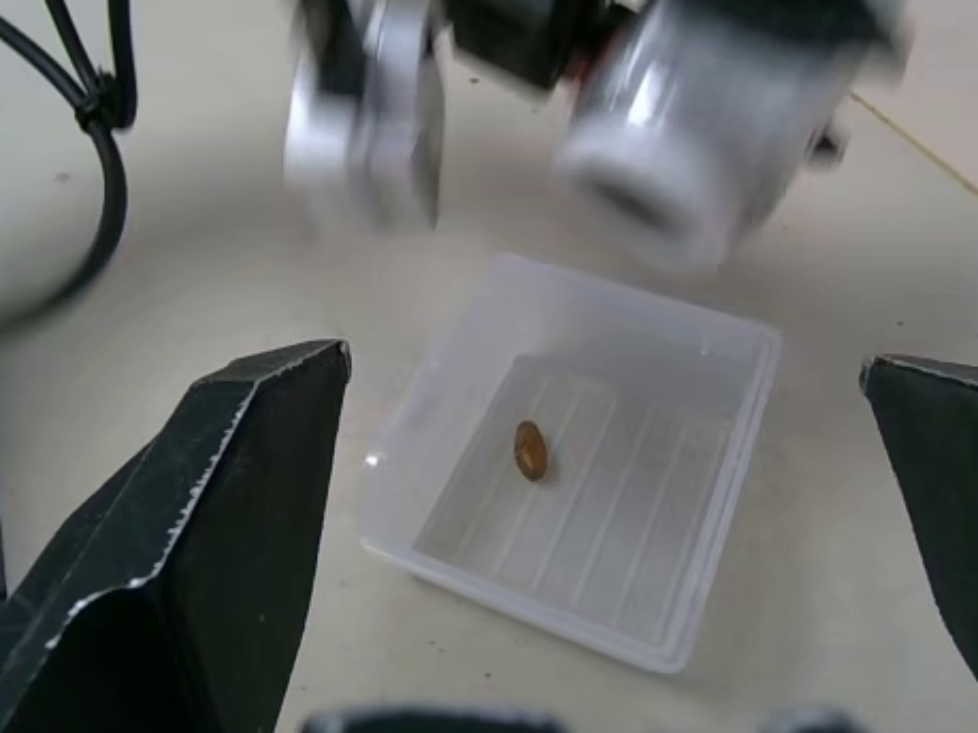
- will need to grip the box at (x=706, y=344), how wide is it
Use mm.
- Around 118 millimeters.
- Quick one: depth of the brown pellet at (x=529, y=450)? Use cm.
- Around 27.5 centimeters.
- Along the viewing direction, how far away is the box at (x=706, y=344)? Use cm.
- Around 30.2 centimeters.
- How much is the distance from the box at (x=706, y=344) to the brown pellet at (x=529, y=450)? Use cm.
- Around 7.6 centimeters.
